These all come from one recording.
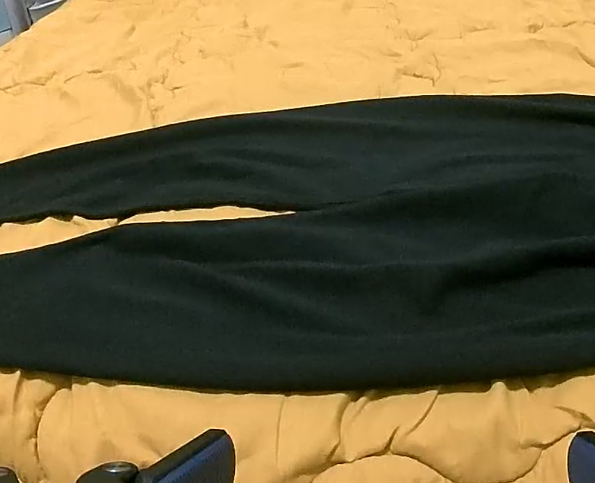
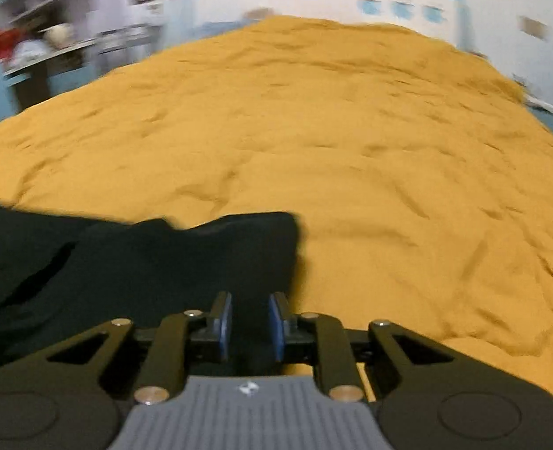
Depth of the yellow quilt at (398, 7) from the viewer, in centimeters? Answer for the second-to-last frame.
91.9 cm.
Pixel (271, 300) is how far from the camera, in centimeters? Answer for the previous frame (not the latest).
31.7 cm.
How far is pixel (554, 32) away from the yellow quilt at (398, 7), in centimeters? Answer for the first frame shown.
27.2 cm.
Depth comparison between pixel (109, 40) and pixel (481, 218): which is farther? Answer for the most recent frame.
Pixel (109, 40).
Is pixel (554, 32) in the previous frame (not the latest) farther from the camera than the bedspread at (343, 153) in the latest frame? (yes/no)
Yes.
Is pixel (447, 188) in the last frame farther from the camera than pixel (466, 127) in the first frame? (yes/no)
No.
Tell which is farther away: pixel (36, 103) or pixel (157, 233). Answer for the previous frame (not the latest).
Pixel (36, 103).
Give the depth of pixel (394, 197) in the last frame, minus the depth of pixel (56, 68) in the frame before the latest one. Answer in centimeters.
-50.9 cm.
